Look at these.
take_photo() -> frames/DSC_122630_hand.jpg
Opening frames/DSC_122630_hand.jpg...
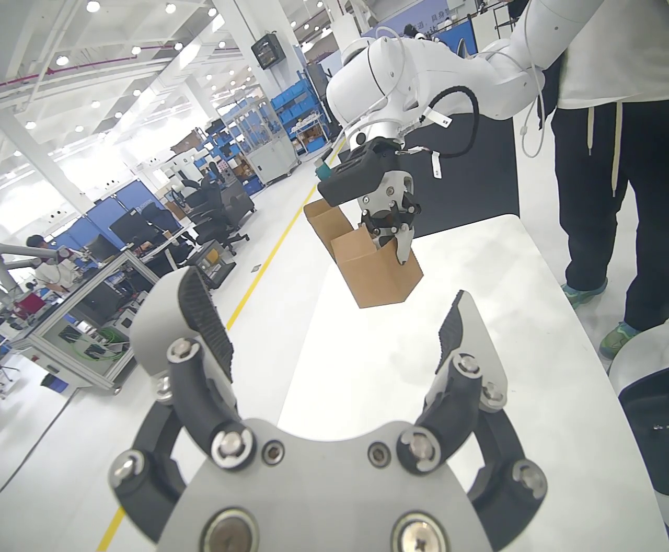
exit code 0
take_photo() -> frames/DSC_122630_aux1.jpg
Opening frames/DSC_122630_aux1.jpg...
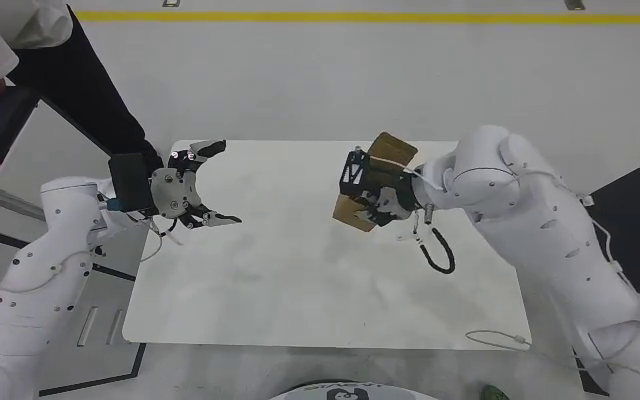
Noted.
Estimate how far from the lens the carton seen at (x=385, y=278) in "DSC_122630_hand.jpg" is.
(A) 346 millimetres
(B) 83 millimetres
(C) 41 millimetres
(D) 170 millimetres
A

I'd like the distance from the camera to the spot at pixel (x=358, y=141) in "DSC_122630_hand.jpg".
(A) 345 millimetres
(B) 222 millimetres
A

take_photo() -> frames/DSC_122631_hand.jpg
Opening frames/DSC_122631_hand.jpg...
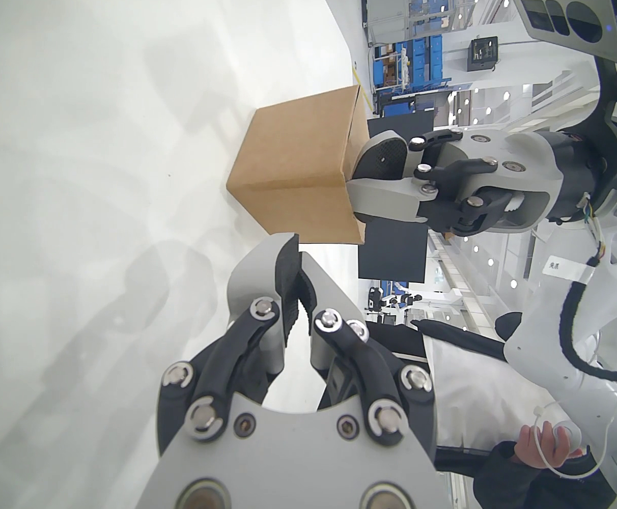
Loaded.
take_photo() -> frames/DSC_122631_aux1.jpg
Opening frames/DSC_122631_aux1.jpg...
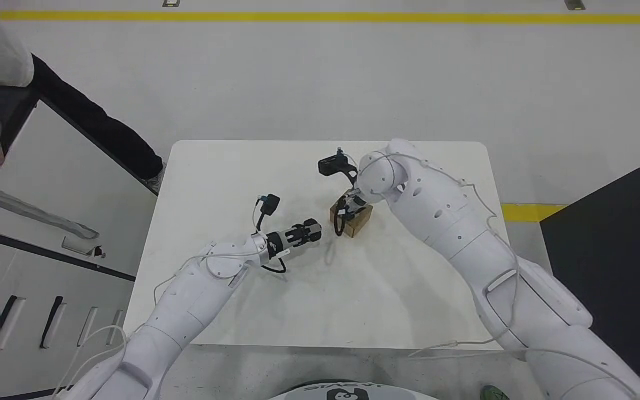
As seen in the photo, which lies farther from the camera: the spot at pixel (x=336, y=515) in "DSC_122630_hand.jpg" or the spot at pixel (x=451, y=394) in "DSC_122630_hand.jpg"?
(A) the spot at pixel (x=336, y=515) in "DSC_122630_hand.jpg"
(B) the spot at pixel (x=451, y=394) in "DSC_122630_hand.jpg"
B

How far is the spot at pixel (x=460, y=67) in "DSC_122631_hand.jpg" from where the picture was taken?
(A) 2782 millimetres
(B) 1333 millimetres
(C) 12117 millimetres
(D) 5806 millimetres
D

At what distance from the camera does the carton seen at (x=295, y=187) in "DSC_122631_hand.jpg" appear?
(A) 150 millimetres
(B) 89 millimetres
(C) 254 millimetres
A

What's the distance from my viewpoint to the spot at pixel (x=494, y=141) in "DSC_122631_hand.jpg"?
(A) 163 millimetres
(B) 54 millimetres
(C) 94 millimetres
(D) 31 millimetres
A

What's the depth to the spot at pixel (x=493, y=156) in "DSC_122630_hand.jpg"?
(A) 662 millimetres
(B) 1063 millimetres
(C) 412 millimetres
B

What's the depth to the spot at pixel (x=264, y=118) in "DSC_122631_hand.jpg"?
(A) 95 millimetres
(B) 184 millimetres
B

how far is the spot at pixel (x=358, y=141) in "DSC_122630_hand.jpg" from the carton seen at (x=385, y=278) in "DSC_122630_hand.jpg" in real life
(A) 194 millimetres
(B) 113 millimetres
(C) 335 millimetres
A

